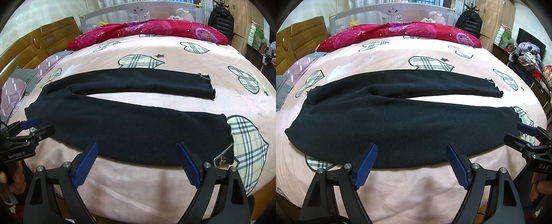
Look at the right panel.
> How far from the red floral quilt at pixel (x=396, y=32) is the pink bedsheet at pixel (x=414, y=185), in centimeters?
98.5cm
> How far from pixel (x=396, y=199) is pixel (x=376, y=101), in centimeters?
20.8cm
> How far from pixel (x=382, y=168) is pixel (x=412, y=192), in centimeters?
6.7cm
